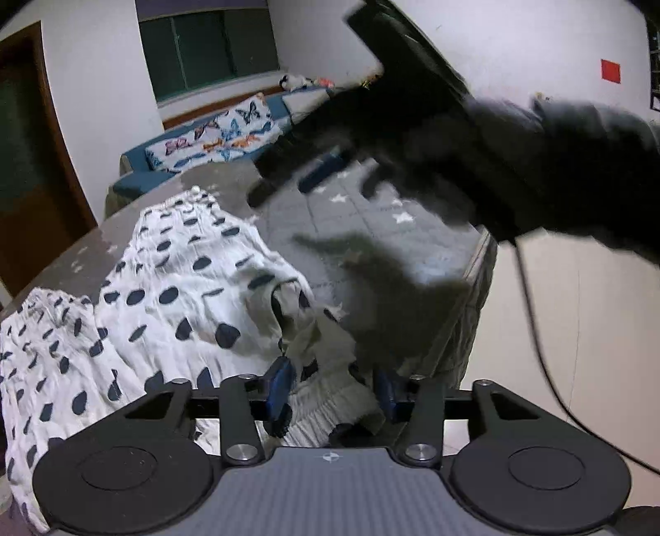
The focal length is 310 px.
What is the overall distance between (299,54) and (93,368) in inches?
151.66

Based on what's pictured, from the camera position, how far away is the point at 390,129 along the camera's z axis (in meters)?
0.162

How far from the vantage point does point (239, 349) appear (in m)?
0.196

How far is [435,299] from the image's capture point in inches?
8.14

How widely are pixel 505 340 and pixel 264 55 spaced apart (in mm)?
3814

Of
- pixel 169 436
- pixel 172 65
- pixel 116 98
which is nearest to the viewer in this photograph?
pixel 169 436

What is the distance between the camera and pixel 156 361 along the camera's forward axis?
7.63 inches

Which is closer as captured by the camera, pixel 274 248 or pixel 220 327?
pixel 220 327

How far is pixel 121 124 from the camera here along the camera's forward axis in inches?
61.36

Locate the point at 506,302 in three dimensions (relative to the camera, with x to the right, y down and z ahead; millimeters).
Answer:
(766, 52, 1187)

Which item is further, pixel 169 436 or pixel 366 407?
pixel 366 407

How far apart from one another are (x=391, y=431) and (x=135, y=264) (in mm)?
330

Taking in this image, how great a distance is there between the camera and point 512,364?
3.155 feet

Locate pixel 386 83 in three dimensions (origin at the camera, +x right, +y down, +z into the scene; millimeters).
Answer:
(31, -114, 139)

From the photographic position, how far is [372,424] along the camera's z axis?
149mm

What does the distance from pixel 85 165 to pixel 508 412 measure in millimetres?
2389

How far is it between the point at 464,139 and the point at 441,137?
1.3 cm

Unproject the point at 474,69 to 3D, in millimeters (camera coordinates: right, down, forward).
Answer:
(1233, -1916, 1921)

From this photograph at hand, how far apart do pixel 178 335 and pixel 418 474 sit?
0.684 ft

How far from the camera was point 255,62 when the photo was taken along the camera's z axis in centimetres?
280.3

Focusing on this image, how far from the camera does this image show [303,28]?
8.284 feet

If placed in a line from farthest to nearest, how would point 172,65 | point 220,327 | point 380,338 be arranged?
point 172,65 > point 220,327 > point 380,338
